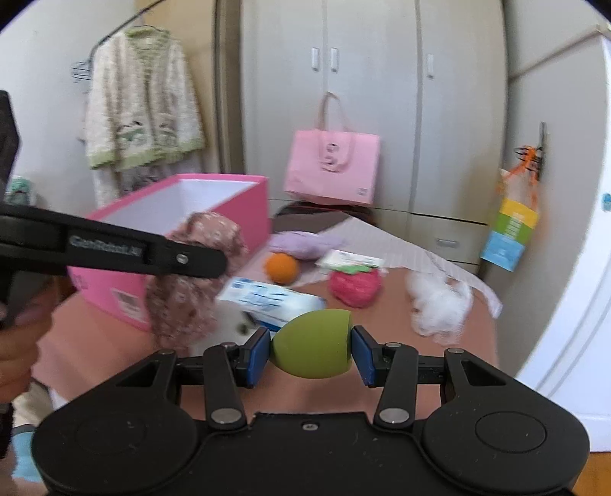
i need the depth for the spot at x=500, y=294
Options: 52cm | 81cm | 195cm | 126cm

81cm

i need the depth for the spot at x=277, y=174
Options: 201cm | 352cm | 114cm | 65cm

114cm

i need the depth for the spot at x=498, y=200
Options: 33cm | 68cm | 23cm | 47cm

68cm

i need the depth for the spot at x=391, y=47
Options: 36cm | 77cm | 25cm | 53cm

77cm

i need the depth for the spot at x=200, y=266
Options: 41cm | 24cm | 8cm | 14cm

14cm

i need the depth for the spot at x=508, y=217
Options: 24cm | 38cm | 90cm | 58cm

58cm

